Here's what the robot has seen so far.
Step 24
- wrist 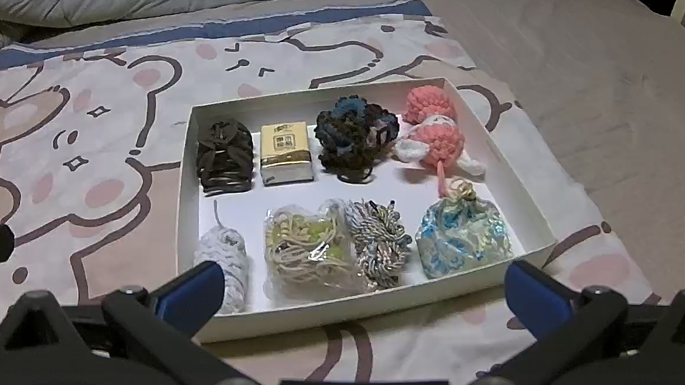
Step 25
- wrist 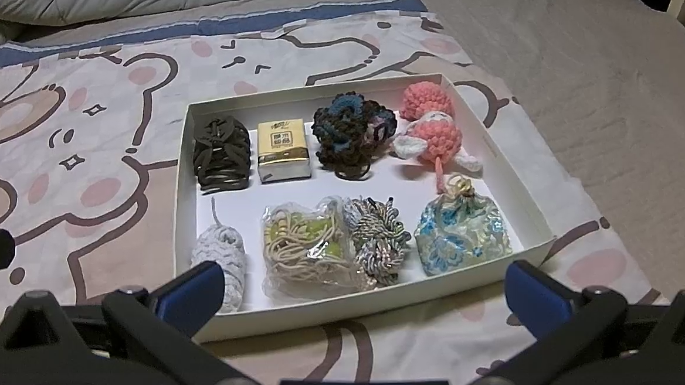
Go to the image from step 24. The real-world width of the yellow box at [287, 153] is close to 5.3 centimeters.
